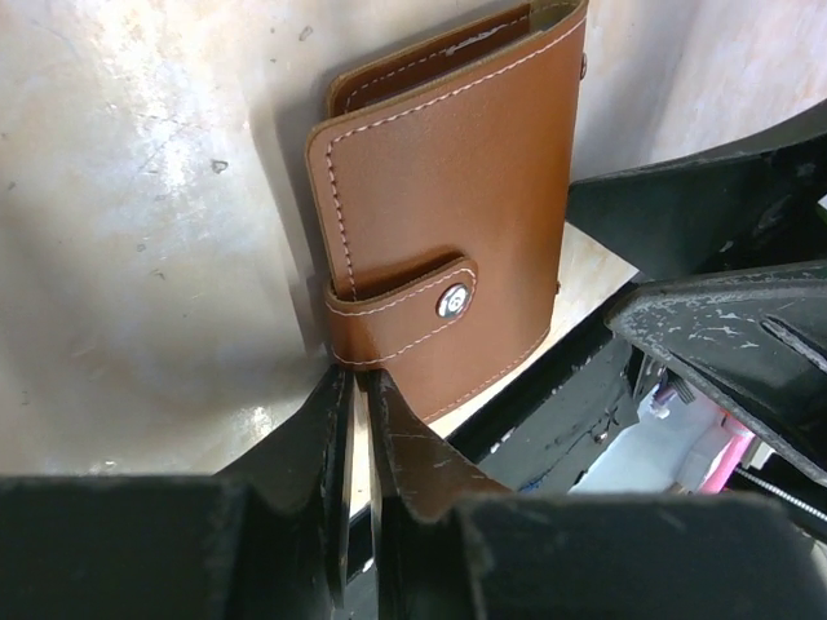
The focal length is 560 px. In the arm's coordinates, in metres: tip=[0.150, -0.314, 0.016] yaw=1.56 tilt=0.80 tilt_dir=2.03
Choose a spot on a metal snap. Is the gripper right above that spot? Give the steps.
Metal snap: pixel (455, 296)
Spot straight below the gripper: (344, 374)
Offset right in the picture ≈ 0.020 m
Offset up in the picture ≈ 0.025 m
Picture right, in the arm's axes = (cos(yaw), sin(yaw)) = (cos(1.56), sin(1.56)) = (0.011, 1.000)
Picture up, in the arm's axes = (-sin(yaw), cos(yaw)) = (-1.000, 0.011)
Move = offset right · picture right + offset up · picture up = 0.020 · (0.011, 1.000) + 0.025 · (-1.000, 0.011) = (-0.025, 0.020) m
Goal = tip + move = (0.150, -0.314) + (-0.025, 0.020) = (0.125, -0.294) m
Distance to move = √((-0.025)² + 0.020²) = 0.032 m
Lined up (within 0.02 m)? 0.032 ≥ 0.02, so no
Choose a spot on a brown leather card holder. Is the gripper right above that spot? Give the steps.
Brown leather card holder: pixel (441, 147)
Spot straight below the gripper: (344, 374)
Offset right in the picture ≈ 0.011 m
Offset up in the picture ≈ 0.063 m
Picture right, in the arm's axes = (cos(yaw), sin(yaw)) = (cos(1.56), sin(1.56)) = (0.011, 1.000)
Picture up, in the arm's axes = (-sin(yaw), cos(yaw)) = (-1.000, 0.011)
Move = offset right · picture right + offset up · picture up = 0.011 · (0.011, 1.000) + 0.063 · (-1.000, 0.011) = (-0.063, 0.012) m
Goal = tip + move = (0.150, -0.314) + (-0.063, 0.012) = (0.087, -0.302) m
Distance to move = √((-0.063)² + 0.012²) = 0.064 m
Lined up (within 0.02 m)? 0.064 ≥ 0.02, so no
